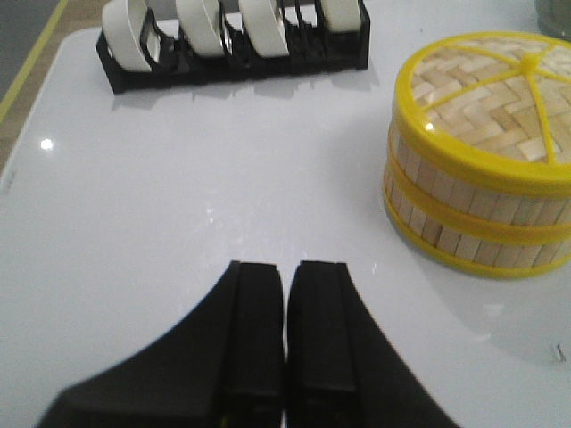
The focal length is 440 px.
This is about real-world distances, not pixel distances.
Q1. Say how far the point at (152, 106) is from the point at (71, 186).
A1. 178 mm

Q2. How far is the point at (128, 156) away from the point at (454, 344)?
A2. 455 mm

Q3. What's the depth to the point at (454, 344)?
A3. 392 mm

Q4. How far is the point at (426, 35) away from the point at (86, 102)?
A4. 572 mm

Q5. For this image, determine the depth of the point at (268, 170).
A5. 559 mm

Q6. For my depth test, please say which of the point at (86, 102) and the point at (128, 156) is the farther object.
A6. the point at (86, 102)

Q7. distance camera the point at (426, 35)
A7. 757 mm

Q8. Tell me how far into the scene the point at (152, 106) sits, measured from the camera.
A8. 670 mm

